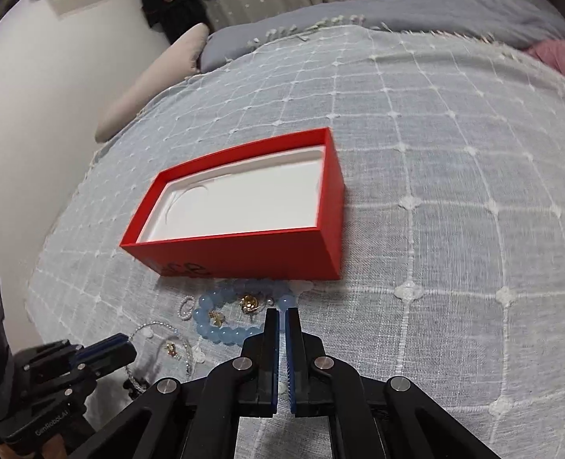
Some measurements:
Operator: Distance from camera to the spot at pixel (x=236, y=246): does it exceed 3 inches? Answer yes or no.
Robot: yes
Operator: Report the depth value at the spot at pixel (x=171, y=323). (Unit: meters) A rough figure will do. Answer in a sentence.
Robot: The estimated depth of the spot at pixel (x=171, y=323) from the camera is 0.19 meters.
